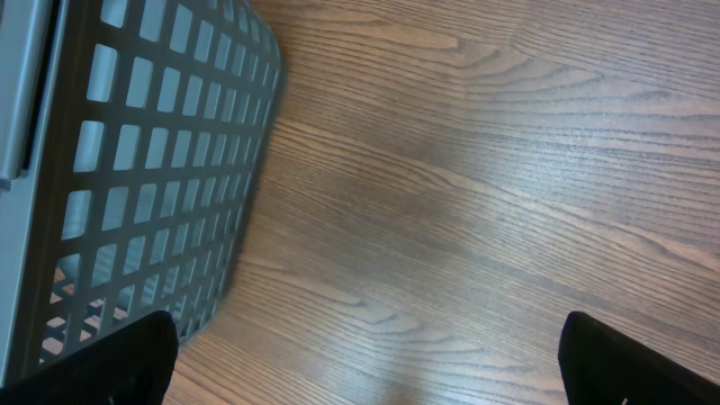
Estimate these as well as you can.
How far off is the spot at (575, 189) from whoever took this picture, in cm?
approximately 34 cm
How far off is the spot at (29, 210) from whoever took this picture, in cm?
approximately 15 cm
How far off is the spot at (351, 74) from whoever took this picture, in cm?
approximately 38 cm
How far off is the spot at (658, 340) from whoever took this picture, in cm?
approximately 34 cm
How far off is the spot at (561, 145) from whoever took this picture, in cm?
approximately 34 cm
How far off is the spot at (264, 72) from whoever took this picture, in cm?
approximately 34 cm
